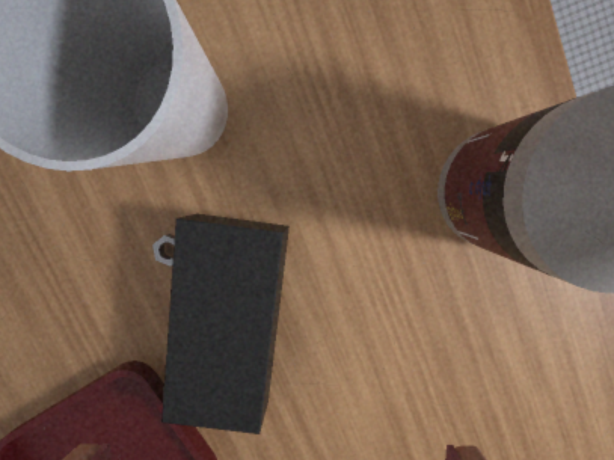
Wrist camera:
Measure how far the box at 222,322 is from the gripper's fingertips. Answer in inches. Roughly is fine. about 5 inches
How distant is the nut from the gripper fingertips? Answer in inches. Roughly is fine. about 7 inches
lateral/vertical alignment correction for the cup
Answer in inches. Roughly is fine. left 4 inches, up 4 inches
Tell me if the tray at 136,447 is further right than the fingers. no
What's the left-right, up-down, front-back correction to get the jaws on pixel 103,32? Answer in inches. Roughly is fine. left 3 inches, up 5 inches, forward 5 inches
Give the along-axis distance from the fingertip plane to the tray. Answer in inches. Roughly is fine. about 6 inches
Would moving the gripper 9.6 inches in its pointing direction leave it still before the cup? no
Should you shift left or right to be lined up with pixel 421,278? right
